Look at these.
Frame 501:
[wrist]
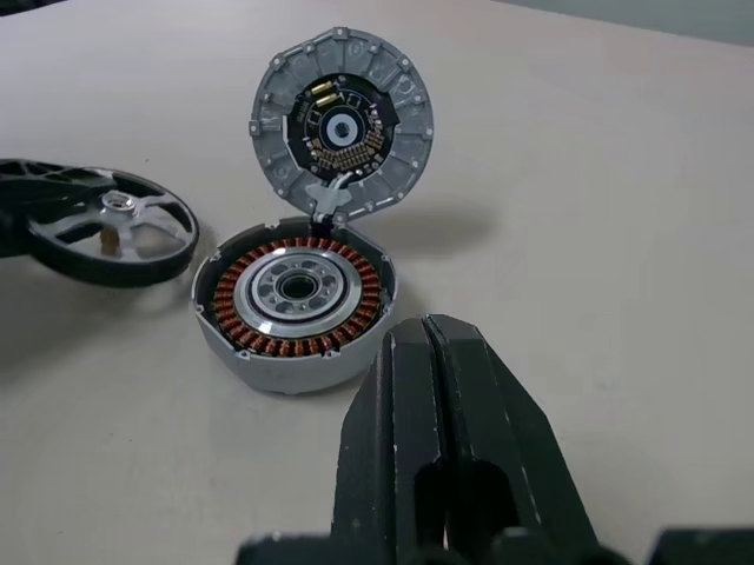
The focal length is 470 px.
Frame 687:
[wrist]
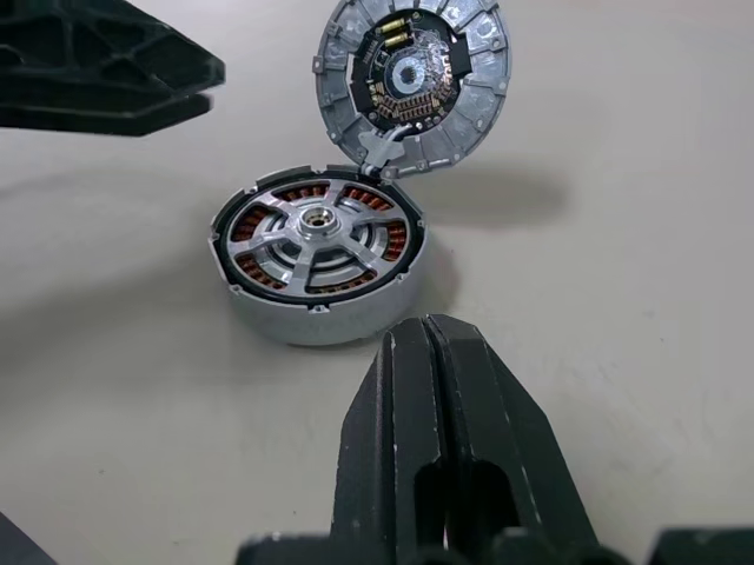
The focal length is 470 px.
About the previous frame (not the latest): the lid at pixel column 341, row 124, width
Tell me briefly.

I'd estimate 3.5 in.

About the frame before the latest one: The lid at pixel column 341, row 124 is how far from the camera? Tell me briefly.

9.1 in, roughly.

